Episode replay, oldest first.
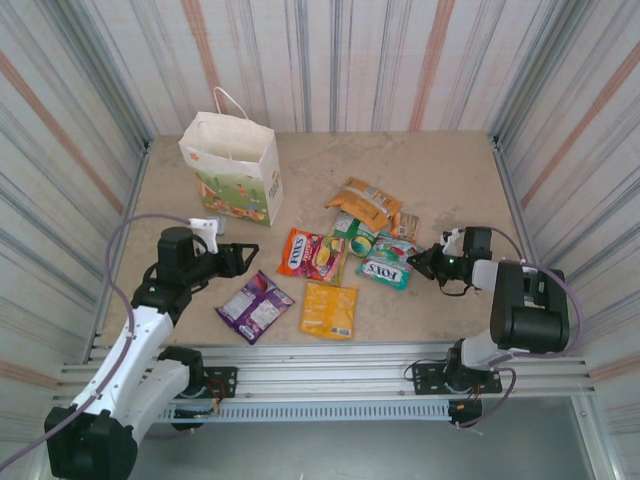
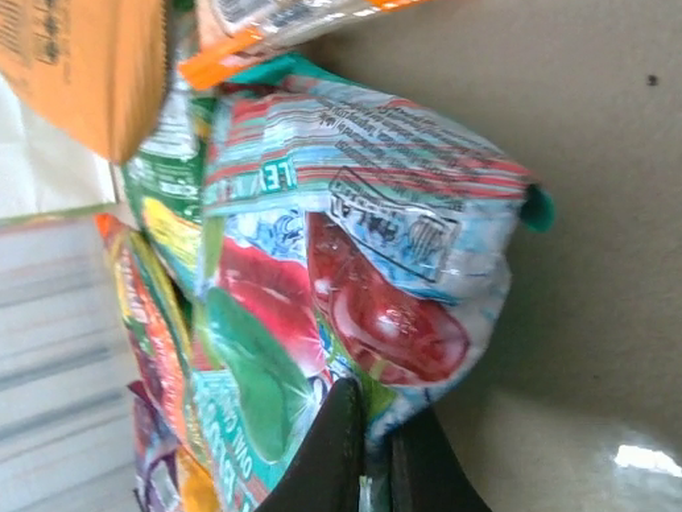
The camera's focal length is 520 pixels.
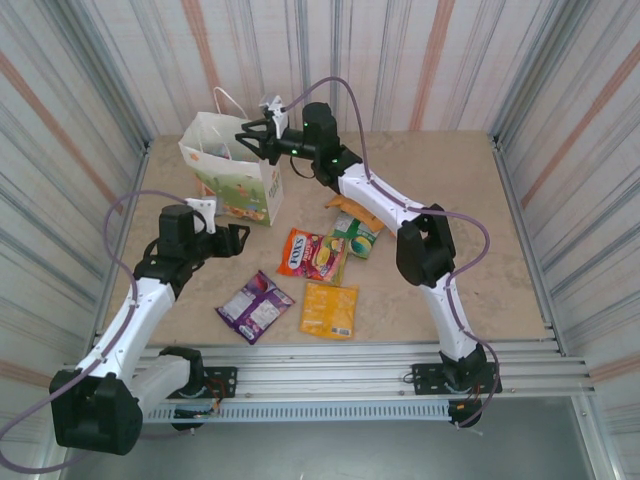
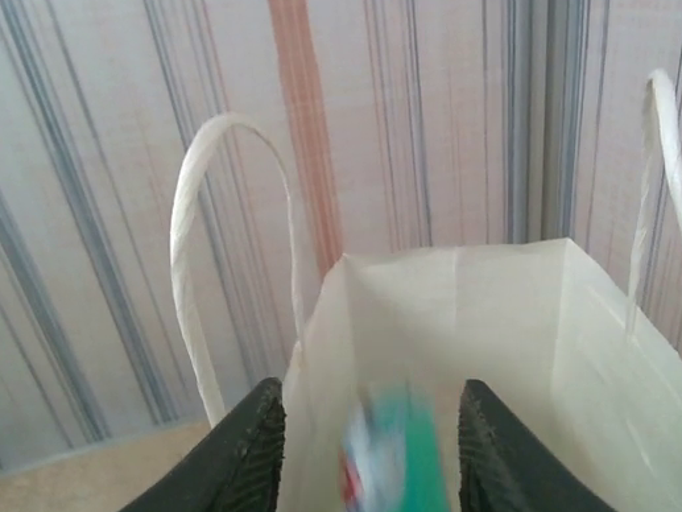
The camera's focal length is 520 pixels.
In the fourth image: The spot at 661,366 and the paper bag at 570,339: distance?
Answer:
Close to 47 mm.
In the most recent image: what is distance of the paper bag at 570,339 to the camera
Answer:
256 mm.
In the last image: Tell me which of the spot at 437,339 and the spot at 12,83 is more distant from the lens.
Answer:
The spot at 12,83 is more distant.
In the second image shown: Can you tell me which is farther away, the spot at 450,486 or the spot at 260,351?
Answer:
the spot at 260,351
